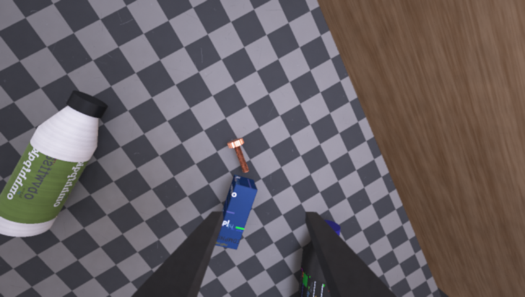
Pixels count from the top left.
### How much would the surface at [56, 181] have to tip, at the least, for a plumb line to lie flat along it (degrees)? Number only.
46

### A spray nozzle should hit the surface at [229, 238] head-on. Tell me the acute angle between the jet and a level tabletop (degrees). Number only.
90

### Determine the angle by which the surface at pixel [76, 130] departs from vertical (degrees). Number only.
53

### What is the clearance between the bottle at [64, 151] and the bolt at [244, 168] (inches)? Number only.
5

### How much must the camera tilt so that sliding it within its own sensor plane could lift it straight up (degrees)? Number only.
76

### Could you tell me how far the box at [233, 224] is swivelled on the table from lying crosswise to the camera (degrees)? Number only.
71

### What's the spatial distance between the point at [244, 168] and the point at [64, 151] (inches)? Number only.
7

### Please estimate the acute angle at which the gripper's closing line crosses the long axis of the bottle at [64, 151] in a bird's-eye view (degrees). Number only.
57

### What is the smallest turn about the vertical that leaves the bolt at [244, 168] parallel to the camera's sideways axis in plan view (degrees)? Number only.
71

